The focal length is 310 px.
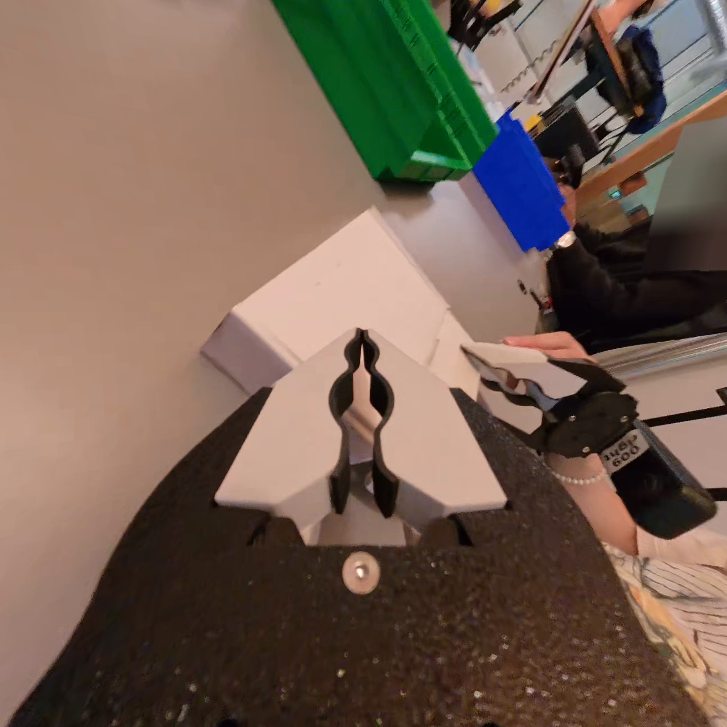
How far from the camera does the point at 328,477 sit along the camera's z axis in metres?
0.07

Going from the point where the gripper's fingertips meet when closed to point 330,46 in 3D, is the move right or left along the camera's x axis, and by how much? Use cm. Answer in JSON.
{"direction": "left", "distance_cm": 3.5}

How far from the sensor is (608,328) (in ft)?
3.21

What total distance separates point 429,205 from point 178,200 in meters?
0.36

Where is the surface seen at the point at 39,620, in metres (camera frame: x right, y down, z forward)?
(-0.110, 0.088, 0.104)

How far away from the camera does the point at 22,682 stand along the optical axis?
0.321 ft

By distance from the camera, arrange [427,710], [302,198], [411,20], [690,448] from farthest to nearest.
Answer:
[690,448]
[411,20]
[302,198]
[427,710]

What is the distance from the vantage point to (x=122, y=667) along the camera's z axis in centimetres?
4.1

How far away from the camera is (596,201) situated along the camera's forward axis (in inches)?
158.08

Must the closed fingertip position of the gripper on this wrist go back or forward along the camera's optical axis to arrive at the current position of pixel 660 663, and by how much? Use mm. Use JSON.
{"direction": "back", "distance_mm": 109}

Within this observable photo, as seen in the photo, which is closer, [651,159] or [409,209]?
[409,209]

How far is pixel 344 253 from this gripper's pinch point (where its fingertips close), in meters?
0.07

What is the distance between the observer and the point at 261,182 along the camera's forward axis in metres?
0.24

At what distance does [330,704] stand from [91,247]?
20.1 cm

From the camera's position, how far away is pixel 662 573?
322mm

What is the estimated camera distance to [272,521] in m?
0.06

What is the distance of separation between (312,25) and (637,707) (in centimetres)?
51.1

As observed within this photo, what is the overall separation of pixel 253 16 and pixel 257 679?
49.8 cm

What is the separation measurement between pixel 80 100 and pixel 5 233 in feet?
0.33

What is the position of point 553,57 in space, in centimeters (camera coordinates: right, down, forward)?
(49.7, -80.3, 80.0)

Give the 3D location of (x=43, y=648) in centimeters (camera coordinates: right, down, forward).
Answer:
(-10.8, 9.6, 10.3)

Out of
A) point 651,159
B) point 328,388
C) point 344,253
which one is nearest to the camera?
point 328,388

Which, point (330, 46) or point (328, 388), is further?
point (330, 46)

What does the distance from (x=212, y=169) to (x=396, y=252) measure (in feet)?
0.47

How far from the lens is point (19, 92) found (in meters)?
0.15

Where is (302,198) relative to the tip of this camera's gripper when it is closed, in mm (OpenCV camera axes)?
(-54, -131, 116)

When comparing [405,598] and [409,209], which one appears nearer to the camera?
[405,598]
